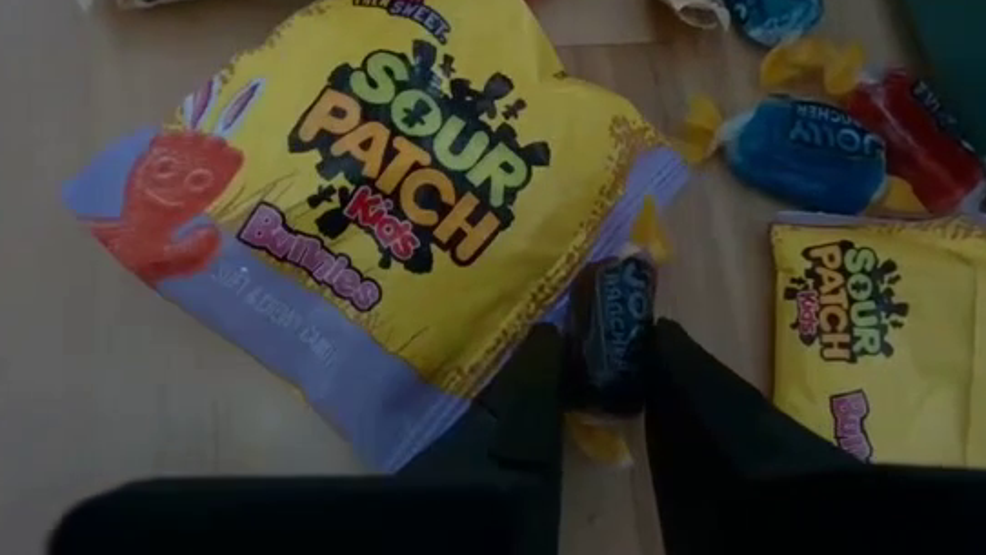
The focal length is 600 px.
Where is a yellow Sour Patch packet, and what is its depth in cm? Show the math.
Pixel: (375, 193)
Edge pixels: (228, 336), (540, 28)
Size in pixels = √((540 - 228)² + (336 - 28)²) = 438 px
True size ≈ 7.6 cm
Distance = focal length · true size / size in pixels = 600 · 7.6 / 438 = 10.4 cm
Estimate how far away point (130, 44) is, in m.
0.112
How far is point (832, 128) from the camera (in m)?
0.119
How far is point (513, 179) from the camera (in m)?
0.104
